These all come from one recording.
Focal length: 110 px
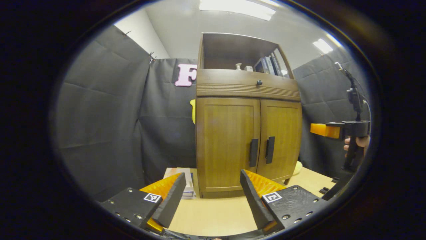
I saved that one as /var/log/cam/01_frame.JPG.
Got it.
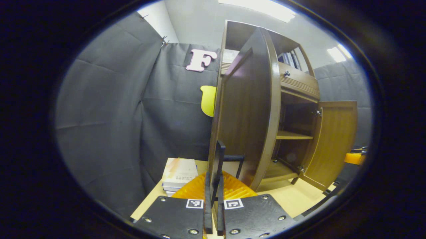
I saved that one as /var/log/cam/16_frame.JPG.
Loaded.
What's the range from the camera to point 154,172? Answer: 37.6 cm
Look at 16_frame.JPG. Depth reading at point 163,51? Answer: 32.5 cm
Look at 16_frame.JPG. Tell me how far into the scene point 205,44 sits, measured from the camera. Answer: 38.4 cm
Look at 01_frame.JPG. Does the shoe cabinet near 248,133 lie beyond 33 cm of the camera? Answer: No
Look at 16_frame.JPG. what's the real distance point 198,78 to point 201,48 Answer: 17.6 cm
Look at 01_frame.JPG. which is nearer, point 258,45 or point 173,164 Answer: Point 258,45
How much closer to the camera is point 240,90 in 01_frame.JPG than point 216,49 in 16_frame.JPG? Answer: 17.0 cm
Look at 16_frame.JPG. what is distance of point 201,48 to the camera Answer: 36.1 cm
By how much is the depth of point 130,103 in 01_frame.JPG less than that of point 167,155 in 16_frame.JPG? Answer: 8.0 cm
